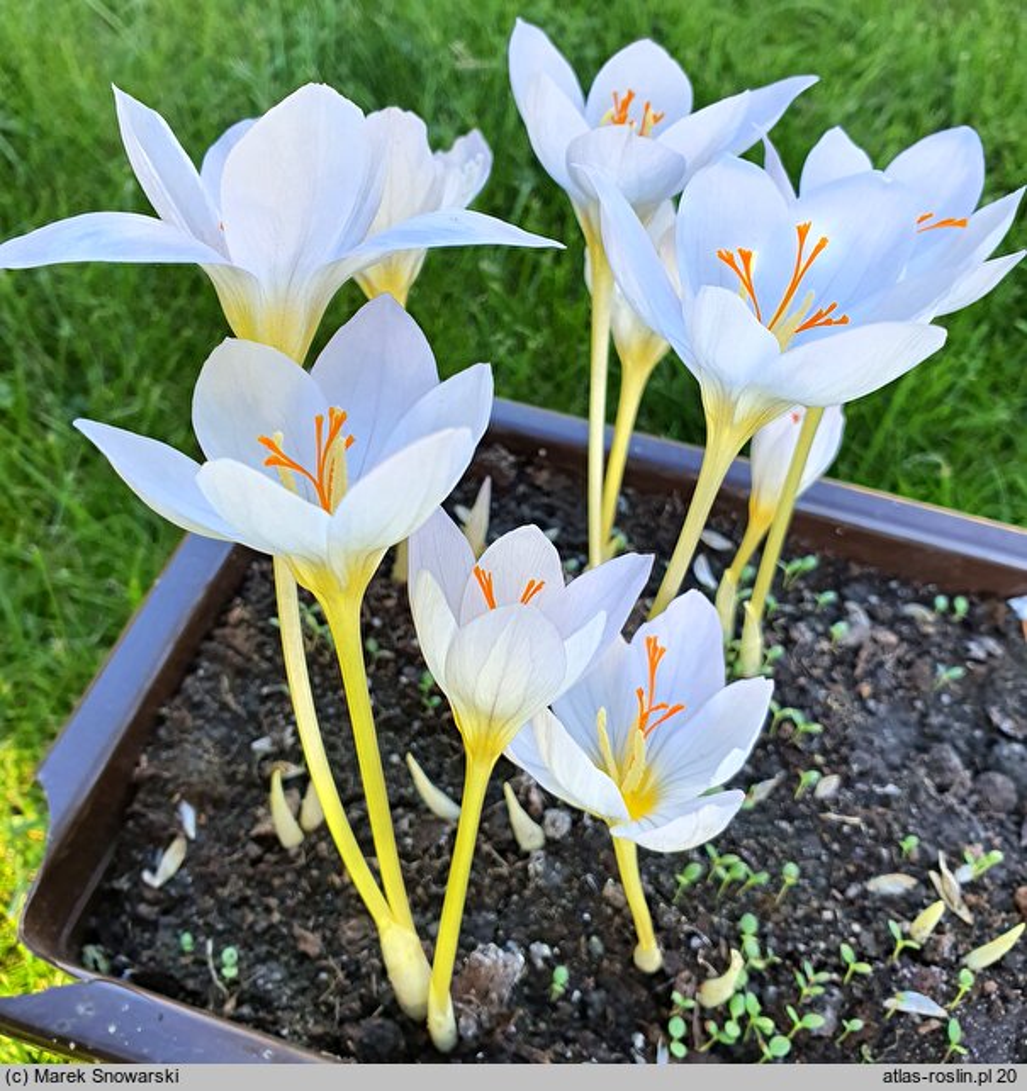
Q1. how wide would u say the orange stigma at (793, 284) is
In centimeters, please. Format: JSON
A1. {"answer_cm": 2.3}

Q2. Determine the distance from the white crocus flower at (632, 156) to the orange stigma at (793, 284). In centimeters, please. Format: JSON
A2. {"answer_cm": 4.8}

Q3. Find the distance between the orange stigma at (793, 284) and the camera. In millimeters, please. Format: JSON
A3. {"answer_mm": 401}

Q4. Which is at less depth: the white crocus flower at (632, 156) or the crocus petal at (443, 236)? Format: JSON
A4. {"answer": "crocus petal"}

